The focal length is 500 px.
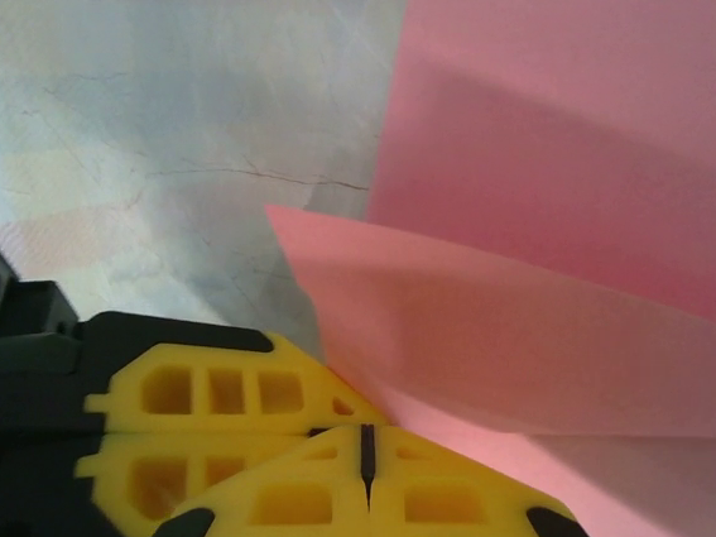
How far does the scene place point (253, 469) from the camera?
0.243ft

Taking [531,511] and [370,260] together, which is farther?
[370,260]

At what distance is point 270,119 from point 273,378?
0.06 m

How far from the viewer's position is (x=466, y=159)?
0.09 m

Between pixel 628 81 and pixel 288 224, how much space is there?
82 mm

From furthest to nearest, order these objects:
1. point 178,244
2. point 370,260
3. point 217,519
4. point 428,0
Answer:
point 178,244 > point 370,260 > point 428,0 > point 217,519

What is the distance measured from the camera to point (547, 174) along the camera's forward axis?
0.253ft

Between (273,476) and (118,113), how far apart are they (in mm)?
152

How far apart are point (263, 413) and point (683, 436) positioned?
0.249 ft

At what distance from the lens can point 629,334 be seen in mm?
75

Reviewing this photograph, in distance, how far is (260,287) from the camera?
0.474 feet

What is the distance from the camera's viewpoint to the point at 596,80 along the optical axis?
68 mm

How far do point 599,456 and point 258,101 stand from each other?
0.10 metres

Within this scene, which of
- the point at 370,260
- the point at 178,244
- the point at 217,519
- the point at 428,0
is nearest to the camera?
the point at 217,519

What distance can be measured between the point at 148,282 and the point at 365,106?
0.460ft

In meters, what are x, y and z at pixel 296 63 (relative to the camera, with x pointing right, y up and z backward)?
(-0.013, 0.044, -0.107)

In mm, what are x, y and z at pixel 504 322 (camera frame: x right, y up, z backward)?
(27, -10, -90)

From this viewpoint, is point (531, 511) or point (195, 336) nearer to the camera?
point (531, 511)

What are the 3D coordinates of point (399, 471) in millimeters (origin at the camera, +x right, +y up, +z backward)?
(6, -30, -72)

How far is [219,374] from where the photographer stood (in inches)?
4.19

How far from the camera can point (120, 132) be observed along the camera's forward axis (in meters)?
0.18

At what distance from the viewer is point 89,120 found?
7.63 inches

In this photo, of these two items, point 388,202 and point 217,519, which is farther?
point 388,202
